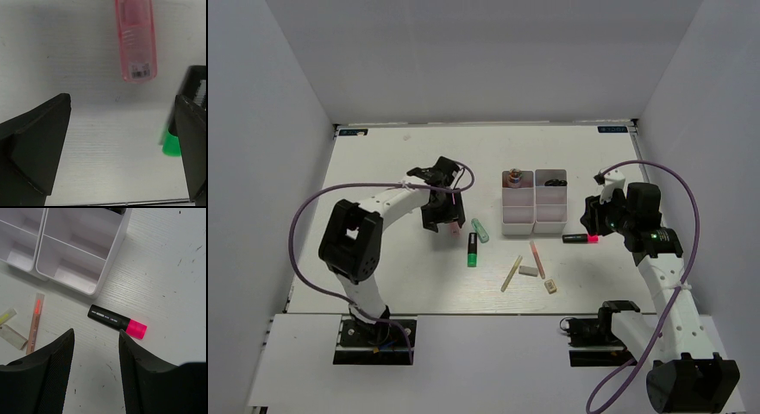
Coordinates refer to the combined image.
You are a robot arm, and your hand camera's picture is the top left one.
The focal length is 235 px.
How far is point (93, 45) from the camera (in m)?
0.17
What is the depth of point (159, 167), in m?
0.28
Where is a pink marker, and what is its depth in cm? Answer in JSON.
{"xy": [135, 23], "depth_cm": 14.8}
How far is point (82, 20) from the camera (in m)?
0.16
